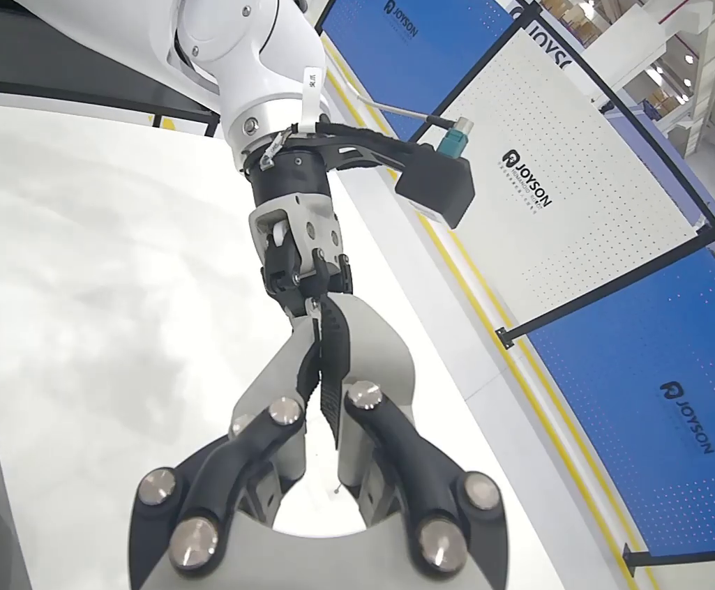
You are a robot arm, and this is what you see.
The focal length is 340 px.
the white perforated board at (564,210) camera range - 173.4 cm
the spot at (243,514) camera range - 6.1 cm
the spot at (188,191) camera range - 45.8 cm
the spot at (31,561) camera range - 20.4 cm
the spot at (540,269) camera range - 184.3 cm
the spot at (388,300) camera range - 61.0 cm
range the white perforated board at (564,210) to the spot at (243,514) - 202.1 cm
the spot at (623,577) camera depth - 180.5 cm
